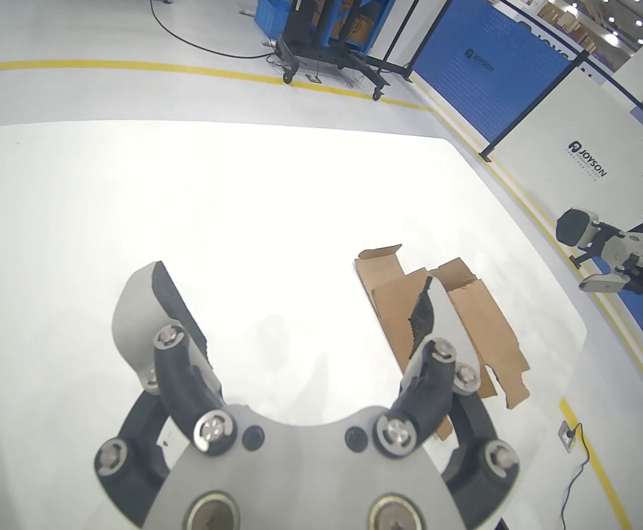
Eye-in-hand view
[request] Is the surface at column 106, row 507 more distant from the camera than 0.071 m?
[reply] Yes.
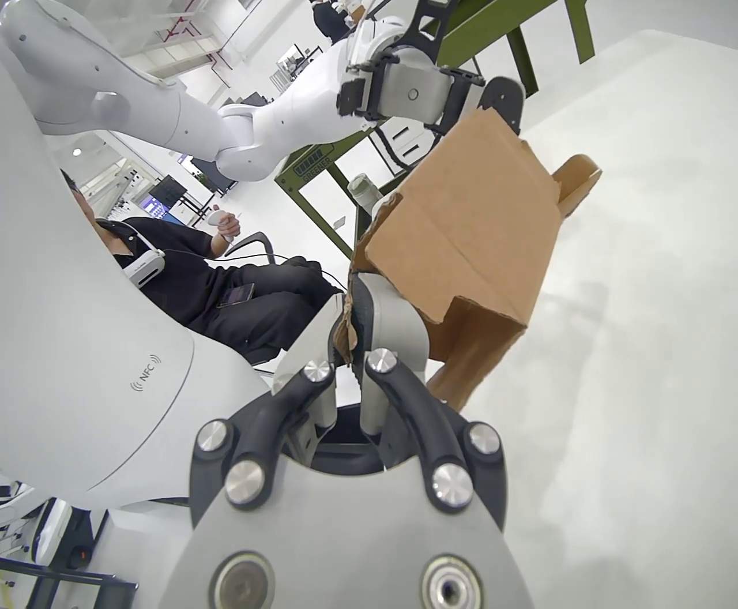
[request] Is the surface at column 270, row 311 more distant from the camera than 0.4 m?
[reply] Yes.
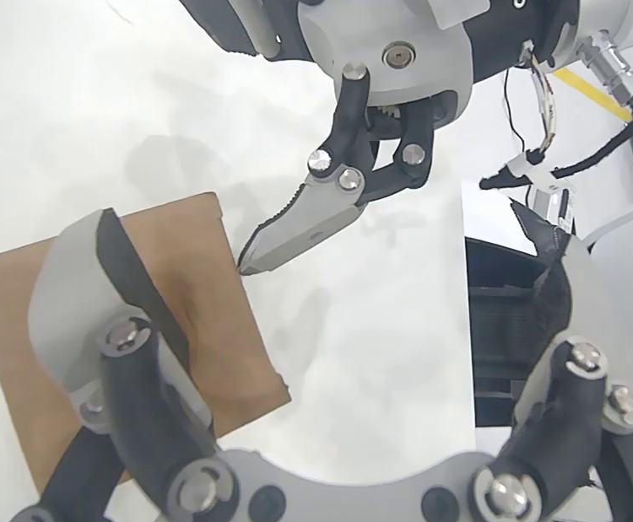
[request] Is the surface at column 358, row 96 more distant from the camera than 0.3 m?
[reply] No.
